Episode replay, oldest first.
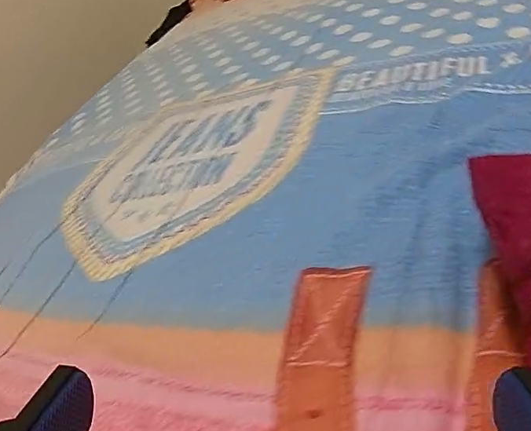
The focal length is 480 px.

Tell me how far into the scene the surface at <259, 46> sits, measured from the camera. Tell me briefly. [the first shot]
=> Approximately 779 mm.
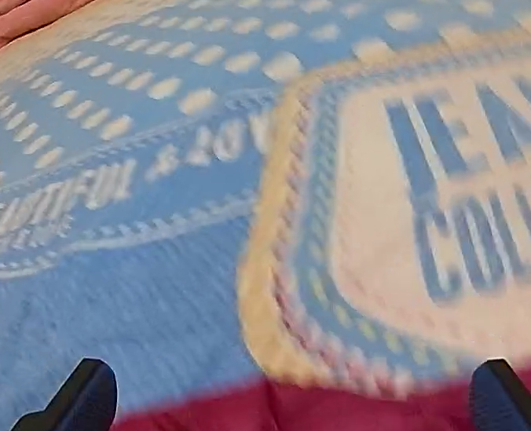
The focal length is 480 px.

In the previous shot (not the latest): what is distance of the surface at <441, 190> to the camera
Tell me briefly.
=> Looks like 331 mm.
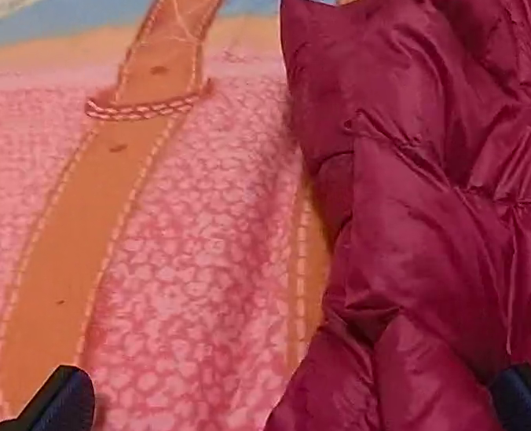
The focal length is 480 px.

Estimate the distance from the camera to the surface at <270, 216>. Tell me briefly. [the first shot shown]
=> Approximately 386 mm.
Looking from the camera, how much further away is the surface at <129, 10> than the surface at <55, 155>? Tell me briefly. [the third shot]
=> The surface at <129, 10> is farther by 94 mm.
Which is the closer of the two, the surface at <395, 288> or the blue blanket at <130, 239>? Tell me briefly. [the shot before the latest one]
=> The surface at <395, 288>, by the look of it.
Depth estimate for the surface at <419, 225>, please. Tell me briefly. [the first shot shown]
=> I'd estimate 314 mm.
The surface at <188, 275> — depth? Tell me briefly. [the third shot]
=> 144 mm from the camera.
